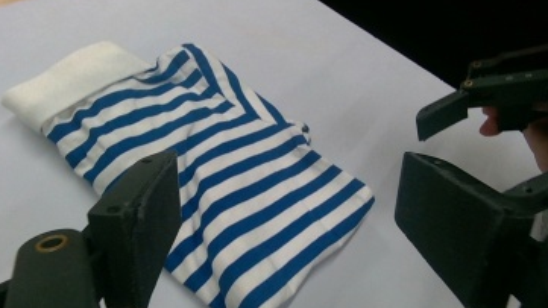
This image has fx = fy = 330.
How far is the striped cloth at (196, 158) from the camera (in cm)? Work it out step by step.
Actual size ~ 21.6 cm
Edges: (85, 47), (309, 271)
Size in the image = sqrt((309 - 85)**2 + (271 - 47)**2) = 317 px
Depth = focal length * actual size / size in the image = 330 * 21.6 / 317 = 22.5 cm
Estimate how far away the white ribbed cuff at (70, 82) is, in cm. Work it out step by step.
Actual size ~ 8.3 cm
Edges: (17, 114), (124, 52)
Size in the image = sqrt((124 - 17)**2 + (114 - 52)**2) = 124 px
Depth = focal length * actual size / size in the image = 330 * 8.3 / 124 = 22.1 cm
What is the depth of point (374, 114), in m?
0.336
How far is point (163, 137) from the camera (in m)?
0.221
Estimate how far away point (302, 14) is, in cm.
40.7
